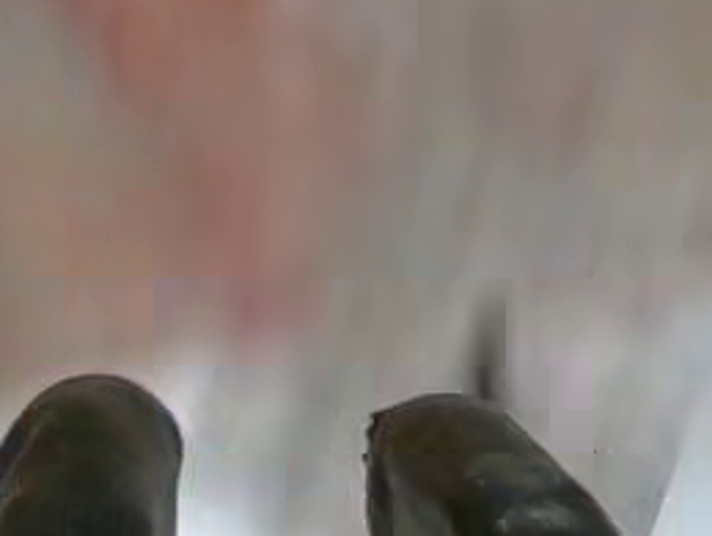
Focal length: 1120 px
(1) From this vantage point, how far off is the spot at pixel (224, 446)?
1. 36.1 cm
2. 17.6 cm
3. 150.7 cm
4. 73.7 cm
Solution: 4
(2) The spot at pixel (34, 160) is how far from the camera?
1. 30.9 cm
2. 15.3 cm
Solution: 1
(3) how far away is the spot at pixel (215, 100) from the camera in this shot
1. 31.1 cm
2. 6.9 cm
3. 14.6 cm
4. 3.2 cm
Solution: 1
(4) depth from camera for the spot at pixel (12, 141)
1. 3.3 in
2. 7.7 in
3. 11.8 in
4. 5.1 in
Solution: 3
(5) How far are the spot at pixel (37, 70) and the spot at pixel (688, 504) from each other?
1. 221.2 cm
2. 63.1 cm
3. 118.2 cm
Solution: 2
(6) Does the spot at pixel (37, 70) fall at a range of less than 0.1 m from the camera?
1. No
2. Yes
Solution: 1
